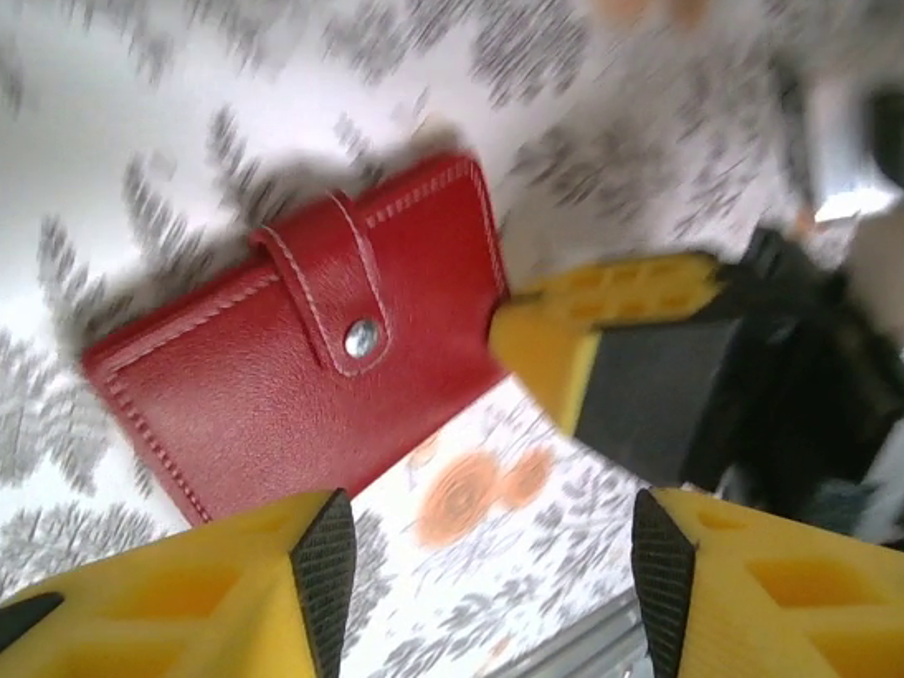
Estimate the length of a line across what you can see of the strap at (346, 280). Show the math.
Real size ~ 2.2 cm
Opposite edges: (296, 308), (376, 264)
Size in the image = sqrt((376 - 296)**2 + (308 - 264)**2) = 91 px
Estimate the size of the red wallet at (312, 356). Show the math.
Real size ~ 10.3 cm
Opposite edges: (154, 470), (493, 228)
Size in the image = sqrt((493 - 154)**2 + (470 - 228)**2) = 417 px
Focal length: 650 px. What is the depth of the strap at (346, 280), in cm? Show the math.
Distance = focal length * real size / size in the image = 650 * 2.2 / 91 = 15.7 cm
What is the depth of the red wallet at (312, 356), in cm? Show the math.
Distance = focal length * real size / size in the image = 650 * 10.3 / 417 = 16.1 cm
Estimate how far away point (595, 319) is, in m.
0.170
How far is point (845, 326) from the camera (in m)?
0.162
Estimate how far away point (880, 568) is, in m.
0.066
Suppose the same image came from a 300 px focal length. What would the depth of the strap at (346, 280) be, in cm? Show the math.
Distance = focal length * real size / size in the image = 300 * 2.2 / 91 = 7.3 cm
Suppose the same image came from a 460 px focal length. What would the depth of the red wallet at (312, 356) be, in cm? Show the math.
Distance = focal length * real size / size in the image = 460 * 10.3 / 417 = 11.4 cm
